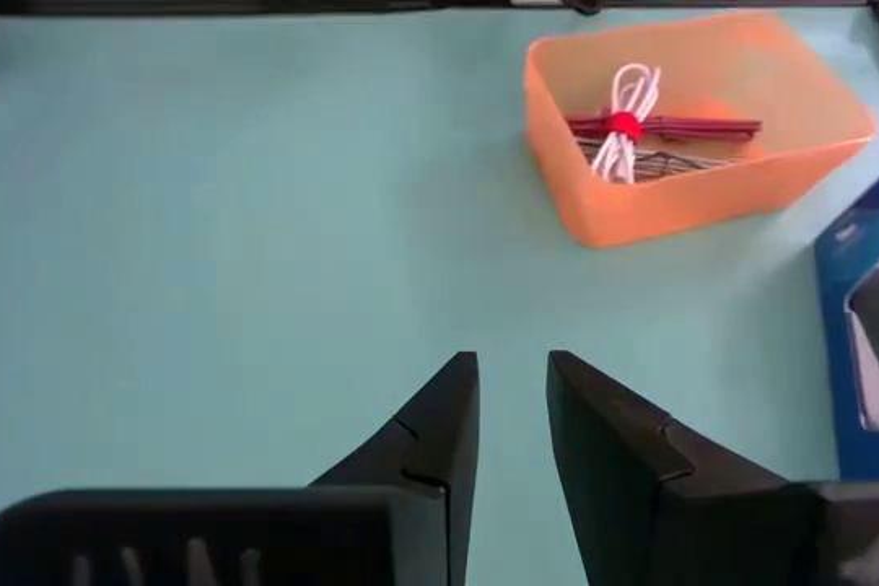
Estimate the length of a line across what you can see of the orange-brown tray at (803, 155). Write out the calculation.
Actual size ≈ 19.4 cm
Edge pixels: (530, 148), (861, 101)
Apparent size = √((861 − 530)² + (148 − 101)²) = 334 px
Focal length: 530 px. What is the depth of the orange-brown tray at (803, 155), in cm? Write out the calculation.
Depth = focal length × actual size ÷ apparent size = 530 × 19.4 ÷ 334 = 30.8 cm
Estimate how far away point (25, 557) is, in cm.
3.5
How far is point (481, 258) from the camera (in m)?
0.309
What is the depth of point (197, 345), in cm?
27.2
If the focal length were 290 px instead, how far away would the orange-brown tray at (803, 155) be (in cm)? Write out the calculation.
Depth = focal length × actual size ÷ apparent size = 290 × 19.4 ÷ 334 = 16.8 cm
